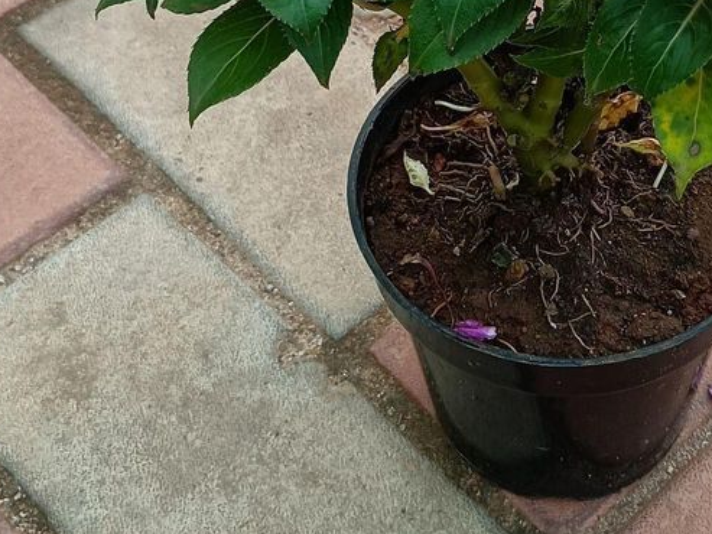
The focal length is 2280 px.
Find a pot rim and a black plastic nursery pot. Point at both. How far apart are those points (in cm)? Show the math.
Pot rim: at (533, 358), depth ≈ 73.8 cm
Black plastic nursery pot: at (553, 391), depth ≈ 75.1 cm
Difference across the image ≈ 1.5 cm
Depth difference = 75.1 - 73.8 = 1.3 cm
Total distance = sqrt(difference across the image^2 + depth difference^2) = sqrt(1.5^2 + 1.3^2) = 2.0 cm
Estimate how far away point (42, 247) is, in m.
0.903
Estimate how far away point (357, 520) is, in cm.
82.4
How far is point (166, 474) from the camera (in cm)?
83.5
